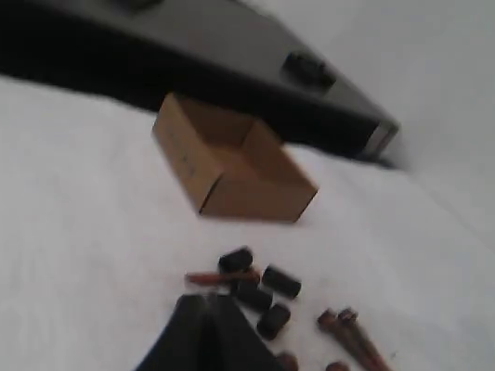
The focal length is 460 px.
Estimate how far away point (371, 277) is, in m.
0.515
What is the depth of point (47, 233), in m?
0.350
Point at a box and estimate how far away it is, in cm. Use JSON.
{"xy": [230, 162], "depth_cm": 59.1}
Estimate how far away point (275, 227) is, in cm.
50.9
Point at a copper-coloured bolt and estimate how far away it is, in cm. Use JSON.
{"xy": [347, 315], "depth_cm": 39.8}
